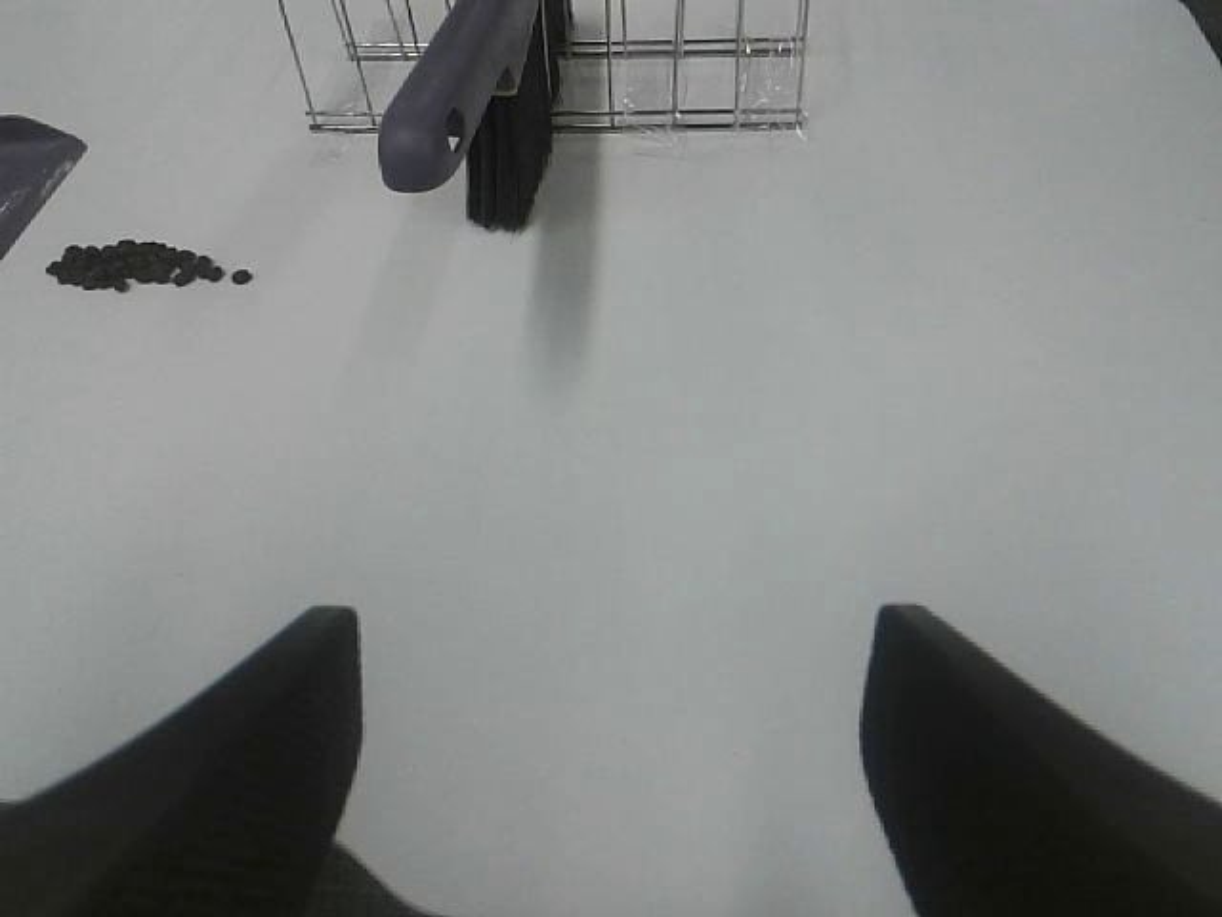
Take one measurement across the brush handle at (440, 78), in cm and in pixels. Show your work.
Real size ≈ 3.1 cm
Endpoints: (416, 63), (485, 108)
Size in pixels = √((485 − 416)² + (108 − 63)²) = 82 px
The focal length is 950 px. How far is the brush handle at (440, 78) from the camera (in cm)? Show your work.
Distance from the camera = focal length × real size / size in pixels = 950 × 3.1 / 82 = 35.9 cm
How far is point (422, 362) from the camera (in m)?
0.462
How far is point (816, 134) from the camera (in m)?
0.559
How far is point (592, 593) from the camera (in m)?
0.381
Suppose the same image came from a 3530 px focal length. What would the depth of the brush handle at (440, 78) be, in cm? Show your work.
Distance from the camera = focal length × real size / size in pixels = 3530 × 3.1 / 82 = 133.5 cm
